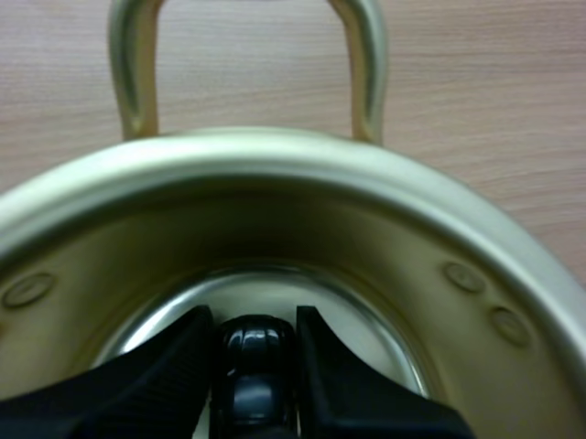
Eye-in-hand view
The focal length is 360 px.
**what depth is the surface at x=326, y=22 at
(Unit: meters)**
0.17m

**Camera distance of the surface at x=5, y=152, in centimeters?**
15cm

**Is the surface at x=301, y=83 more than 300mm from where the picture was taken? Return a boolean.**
false

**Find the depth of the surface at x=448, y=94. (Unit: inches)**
7in

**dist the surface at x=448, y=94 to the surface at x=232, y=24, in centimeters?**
11cm

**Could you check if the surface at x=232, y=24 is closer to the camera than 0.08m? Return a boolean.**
false

